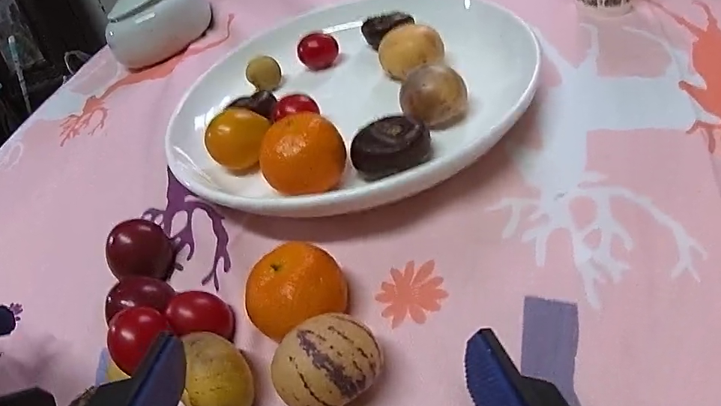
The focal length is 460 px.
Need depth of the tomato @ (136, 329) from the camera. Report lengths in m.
0.178 metres

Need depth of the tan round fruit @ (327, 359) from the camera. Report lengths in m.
0.150 metres

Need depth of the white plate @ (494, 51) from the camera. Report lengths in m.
0.289 metres

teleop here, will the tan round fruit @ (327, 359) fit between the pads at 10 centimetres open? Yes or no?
yes

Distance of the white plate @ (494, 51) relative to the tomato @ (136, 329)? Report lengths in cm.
27.6 centimetres

